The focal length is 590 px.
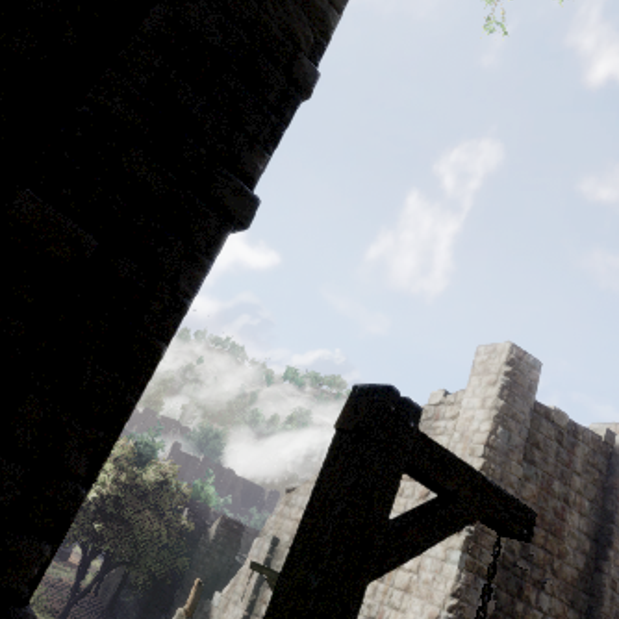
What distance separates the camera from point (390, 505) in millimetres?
2957

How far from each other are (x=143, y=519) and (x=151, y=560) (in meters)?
2.36

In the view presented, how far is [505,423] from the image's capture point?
1586 cm

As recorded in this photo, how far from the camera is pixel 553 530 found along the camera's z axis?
1647 centimetres

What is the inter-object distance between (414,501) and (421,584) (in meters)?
2.57

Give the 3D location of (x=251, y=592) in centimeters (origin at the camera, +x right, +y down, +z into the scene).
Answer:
(-208, 993, 2140)

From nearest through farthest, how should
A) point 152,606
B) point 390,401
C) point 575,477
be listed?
point 390,401
point 575,477
point 152,606

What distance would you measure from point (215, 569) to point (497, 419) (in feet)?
52.8

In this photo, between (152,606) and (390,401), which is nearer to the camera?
(390,401)

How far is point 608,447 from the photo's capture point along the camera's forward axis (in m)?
18.1

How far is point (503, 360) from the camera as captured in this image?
16409mm

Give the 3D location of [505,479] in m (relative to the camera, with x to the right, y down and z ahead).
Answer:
(5.00, 4.28, 15.51)

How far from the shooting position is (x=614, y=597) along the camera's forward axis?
1652cm

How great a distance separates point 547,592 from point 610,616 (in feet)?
6.49

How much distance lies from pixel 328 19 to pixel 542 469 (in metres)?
14.9

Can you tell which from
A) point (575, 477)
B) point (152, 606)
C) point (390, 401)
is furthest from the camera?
point (152, 606)

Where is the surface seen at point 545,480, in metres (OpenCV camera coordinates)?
(6.50, 4.65, 16.68)

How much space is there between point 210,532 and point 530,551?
15302 millimetres

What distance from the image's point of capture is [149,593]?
2913cm

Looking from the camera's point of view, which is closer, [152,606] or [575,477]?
[575,477]

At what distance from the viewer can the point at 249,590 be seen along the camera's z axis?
21.6 m

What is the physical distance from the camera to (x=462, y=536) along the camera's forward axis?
14642 mm
